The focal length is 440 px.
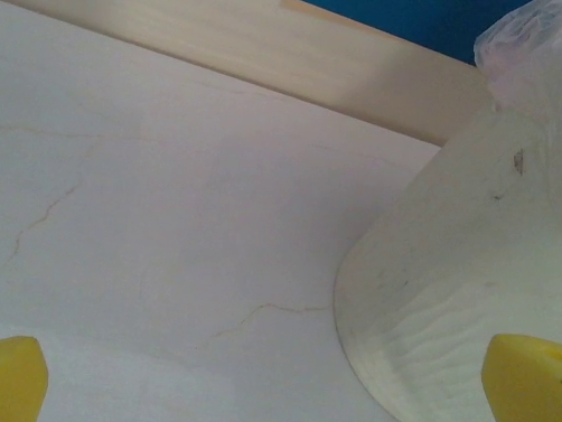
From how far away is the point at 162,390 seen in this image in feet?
1.145

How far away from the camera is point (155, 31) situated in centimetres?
51.8

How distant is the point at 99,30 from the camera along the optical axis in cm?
52.1

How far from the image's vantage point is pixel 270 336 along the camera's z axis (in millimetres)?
403

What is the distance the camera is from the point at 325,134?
0.564 metres

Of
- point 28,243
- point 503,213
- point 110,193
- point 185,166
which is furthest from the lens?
point 185,166

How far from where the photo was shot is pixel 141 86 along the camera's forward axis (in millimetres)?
498

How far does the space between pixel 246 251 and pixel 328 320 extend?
0.104 m

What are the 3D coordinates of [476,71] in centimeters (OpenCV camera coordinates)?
(23.5, -16.9, 53.4)

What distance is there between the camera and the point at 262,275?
1.415ft

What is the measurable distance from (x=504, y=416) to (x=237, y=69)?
0.526m

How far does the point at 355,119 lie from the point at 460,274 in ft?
1.170

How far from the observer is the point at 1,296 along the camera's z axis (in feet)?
1.114

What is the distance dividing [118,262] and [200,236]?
0.269 ft

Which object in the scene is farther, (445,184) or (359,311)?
(359,311)

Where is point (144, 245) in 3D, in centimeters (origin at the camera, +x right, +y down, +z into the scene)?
(-12.7, 3.2, 40.4)

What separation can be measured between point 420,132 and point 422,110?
0.042 meters

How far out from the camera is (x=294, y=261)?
1.488 ft

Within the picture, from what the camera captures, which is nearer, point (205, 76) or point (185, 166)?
point (185, 166)

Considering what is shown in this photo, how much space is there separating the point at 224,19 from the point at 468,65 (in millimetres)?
294

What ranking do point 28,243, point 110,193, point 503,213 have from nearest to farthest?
point 503,213
point 28,243
point 110,193

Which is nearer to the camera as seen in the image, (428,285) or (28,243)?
(428,285)

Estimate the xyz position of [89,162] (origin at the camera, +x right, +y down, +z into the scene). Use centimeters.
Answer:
(-19.1, -4.8, 42.6)
